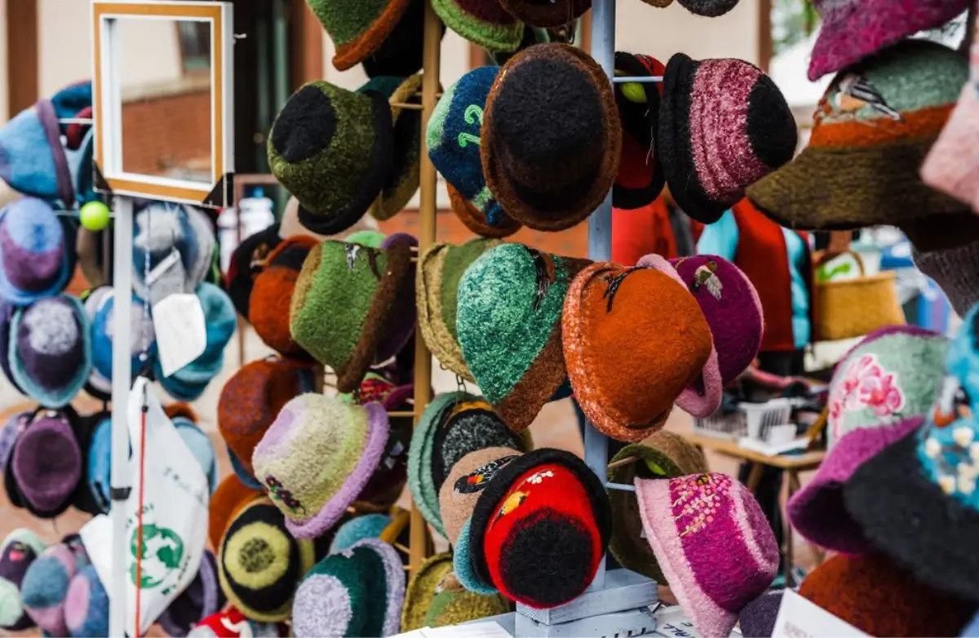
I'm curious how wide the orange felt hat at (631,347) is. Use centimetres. 22.8 cm
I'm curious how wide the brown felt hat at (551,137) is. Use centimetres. 24.8 cm
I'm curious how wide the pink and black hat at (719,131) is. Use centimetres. 22.2 cm
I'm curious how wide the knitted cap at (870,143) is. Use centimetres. 25.9 cm
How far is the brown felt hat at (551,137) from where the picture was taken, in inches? 86.0 in
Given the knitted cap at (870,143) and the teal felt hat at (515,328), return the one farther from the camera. the teal felt hat
